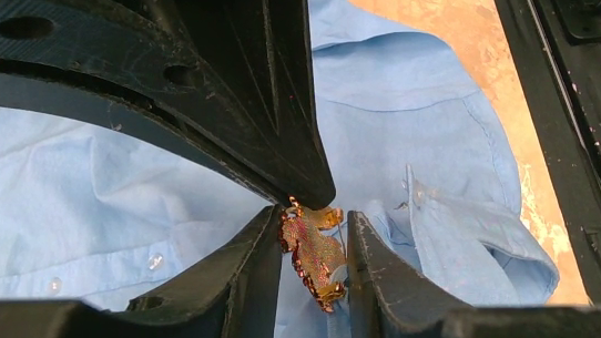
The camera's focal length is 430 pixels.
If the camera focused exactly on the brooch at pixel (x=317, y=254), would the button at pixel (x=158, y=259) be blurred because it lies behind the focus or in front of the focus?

behind the focus

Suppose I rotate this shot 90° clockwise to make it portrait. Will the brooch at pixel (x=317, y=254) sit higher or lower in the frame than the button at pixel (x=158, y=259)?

lower

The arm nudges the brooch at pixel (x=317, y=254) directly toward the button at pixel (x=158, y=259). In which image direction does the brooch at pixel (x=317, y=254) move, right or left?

left

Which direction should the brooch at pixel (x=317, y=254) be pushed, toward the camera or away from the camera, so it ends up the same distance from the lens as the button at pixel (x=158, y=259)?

away from the camera

